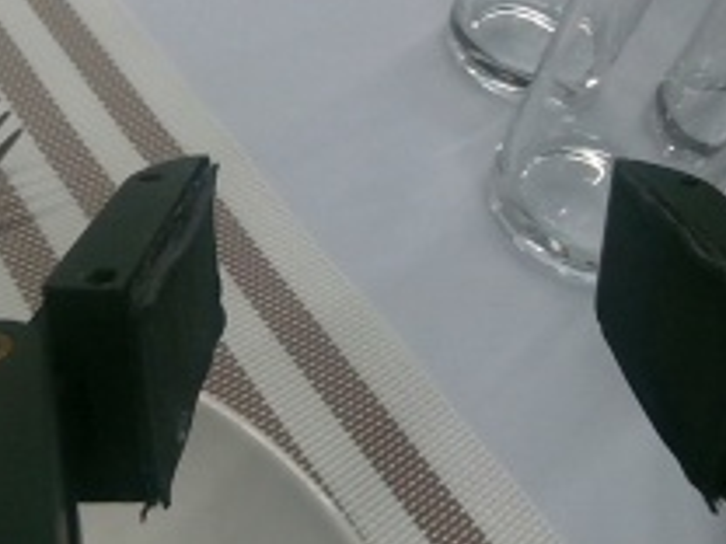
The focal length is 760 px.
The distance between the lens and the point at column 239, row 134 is 223 mm.
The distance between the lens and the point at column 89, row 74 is 224 mm.
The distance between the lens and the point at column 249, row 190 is 212 mm.
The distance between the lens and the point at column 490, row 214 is 225 mm.
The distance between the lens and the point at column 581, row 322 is 210 mm.
